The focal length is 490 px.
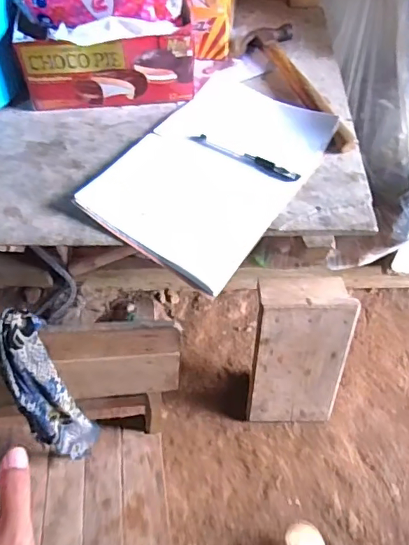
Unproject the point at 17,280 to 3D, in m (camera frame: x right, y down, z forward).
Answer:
(-0.546, 0.023, 1.437)

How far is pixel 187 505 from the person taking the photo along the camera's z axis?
1.205 m

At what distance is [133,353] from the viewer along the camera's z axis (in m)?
0.618

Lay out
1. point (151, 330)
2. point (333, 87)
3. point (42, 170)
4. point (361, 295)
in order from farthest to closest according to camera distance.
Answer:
1. point (361, 295)
2. point (333, 87)
3. point (42, 170)
4. point (151, 330)

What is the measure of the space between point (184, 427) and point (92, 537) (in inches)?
20.84

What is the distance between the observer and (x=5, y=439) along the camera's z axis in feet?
2.841

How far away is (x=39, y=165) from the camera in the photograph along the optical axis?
2.102 ft

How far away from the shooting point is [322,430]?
129.5 centimetres

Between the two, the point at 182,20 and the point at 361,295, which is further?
the point at 361,295

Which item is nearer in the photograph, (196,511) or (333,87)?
(333,87)

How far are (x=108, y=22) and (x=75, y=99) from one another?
120 mm

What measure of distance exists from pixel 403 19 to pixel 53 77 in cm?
53.9

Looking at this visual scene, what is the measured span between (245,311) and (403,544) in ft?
2.318

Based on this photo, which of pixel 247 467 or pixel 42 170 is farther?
pixel 247 467

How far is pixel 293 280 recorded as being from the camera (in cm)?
115.2

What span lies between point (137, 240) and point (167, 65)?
0.261 metres

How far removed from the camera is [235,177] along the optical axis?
2.093 ft

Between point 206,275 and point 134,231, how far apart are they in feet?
0.341

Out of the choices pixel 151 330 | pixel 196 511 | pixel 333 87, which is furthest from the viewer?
pixel 196 511

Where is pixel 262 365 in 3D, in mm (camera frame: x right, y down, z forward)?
(138, 220, 1167)

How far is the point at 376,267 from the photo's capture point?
4.558 ft

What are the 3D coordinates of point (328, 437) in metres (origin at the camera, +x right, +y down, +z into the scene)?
(0.324, 0.432, 1.287)

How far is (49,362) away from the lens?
599 mm
